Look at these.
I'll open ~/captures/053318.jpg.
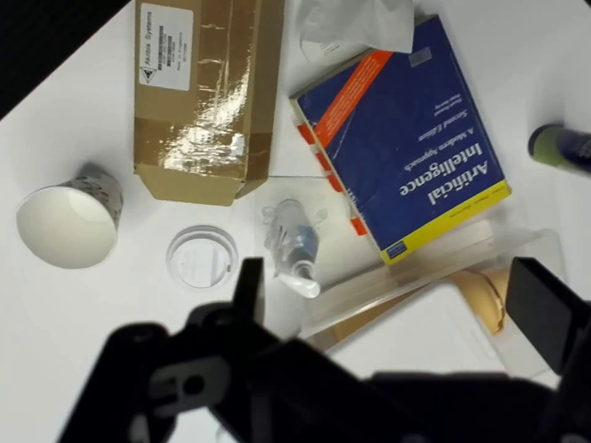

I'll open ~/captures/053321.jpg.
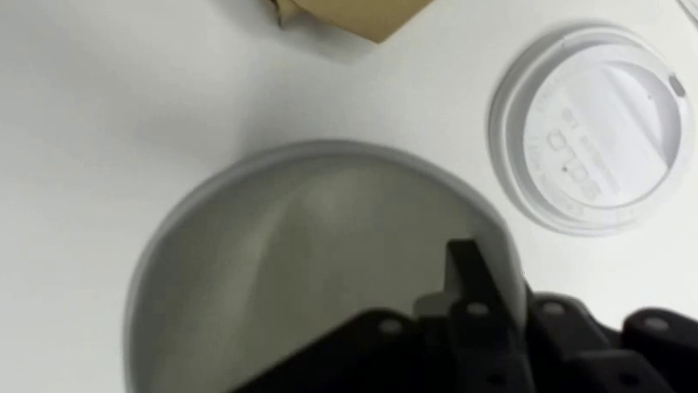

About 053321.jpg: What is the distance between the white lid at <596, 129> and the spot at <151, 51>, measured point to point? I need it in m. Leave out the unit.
0.187
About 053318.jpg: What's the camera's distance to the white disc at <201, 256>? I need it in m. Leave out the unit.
0.570
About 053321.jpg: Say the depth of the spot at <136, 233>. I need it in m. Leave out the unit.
0.267
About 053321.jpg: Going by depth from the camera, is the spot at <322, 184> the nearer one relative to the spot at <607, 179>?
yes
